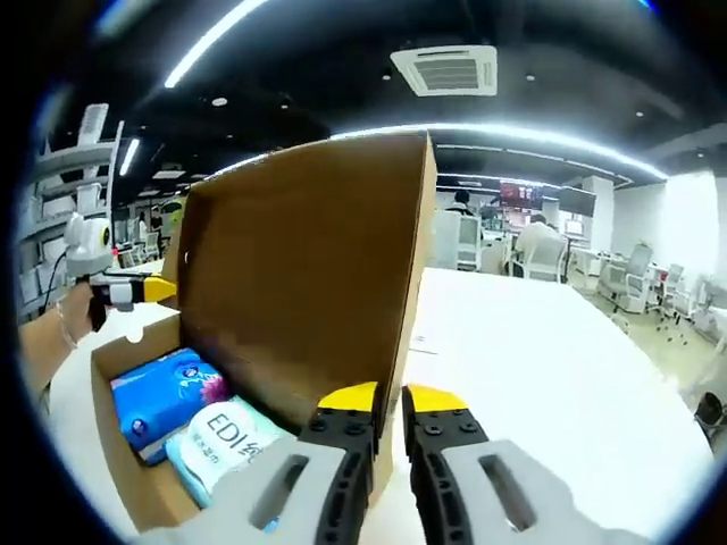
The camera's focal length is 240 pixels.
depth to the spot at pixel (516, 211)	269 cm
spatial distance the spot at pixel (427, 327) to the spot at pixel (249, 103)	351 cm
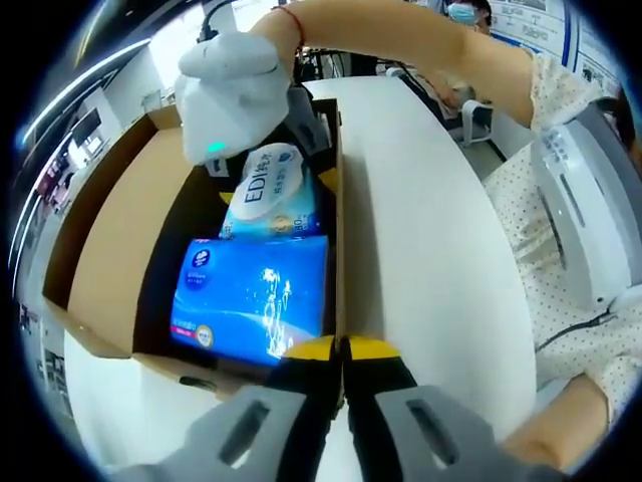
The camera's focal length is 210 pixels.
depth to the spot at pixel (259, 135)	10 cm
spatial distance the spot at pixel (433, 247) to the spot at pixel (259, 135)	19 cm
